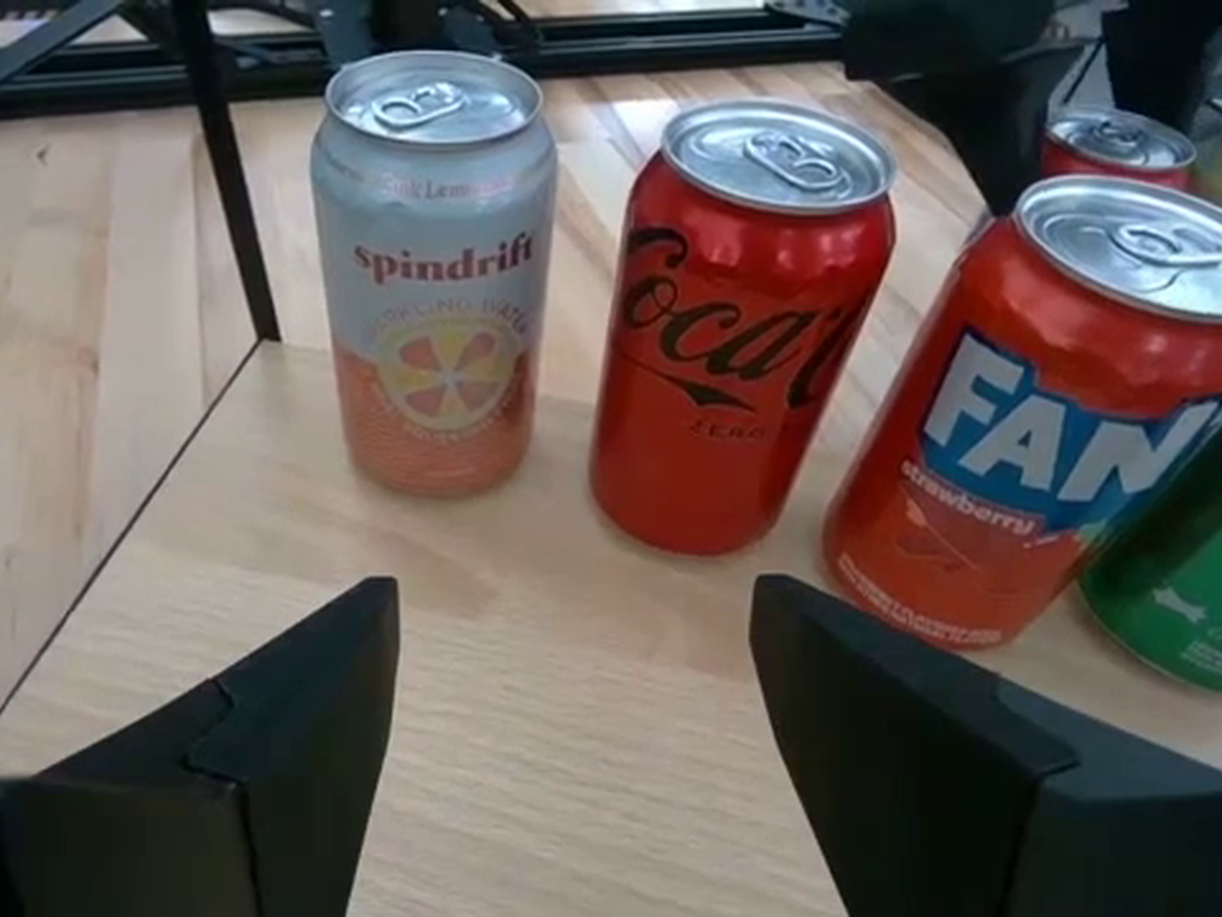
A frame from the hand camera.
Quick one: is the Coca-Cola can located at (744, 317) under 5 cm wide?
Nope
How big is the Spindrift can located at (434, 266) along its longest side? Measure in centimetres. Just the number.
12.8
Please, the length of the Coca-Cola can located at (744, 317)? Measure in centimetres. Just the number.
12.7
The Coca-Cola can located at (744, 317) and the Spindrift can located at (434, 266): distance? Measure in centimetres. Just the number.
7.6
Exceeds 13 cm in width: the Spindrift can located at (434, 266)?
Nope
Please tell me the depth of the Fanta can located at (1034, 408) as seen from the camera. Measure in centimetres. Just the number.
17.7
